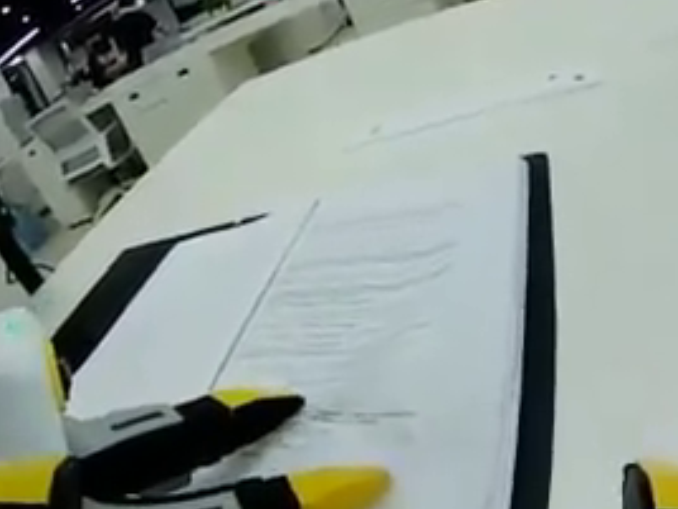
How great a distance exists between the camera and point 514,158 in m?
0.39

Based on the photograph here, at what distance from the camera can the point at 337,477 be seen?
20.1 cm

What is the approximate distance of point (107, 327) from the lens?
1.541ft

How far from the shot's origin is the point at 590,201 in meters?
0.32

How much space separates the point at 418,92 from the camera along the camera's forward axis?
24.87 inches

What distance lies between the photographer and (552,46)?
1.926 feet

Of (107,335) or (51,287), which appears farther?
(51,287)

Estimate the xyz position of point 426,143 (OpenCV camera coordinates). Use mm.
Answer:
(84, -107, 503)

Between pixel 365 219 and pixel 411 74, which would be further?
pixel 411 74

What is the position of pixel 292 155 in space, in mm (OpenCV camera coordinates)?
(-56, -119, 634)

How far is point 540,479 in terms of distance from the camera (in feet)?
0.63

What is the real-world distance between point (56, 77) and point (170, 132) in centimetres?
348.7

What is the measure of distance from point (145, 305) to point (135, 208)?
12.94 inches

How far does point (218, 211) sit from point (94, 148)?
2.88 meters

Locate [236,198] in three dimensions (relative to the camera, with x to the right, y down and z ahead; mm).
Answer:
(-115, -62, 593)

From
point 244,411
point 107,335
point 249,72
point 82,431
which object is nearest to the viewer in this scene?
point 82,431

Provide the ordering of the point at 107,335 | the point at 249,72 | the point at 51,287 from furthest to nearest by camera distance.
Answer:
the point at 249,72 → the point at 51,287 → the point at 107,335

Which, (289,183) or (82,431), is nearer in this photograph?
(82,431)

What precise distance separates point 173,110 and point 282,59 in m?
0.94

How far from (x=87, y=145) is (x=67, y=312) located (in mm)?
2891

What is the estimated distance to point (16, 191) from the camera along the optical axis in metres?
3.69

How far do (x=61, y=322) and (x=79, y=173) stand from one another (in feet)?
9.59

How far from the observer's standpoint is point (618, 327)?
0.772 feet
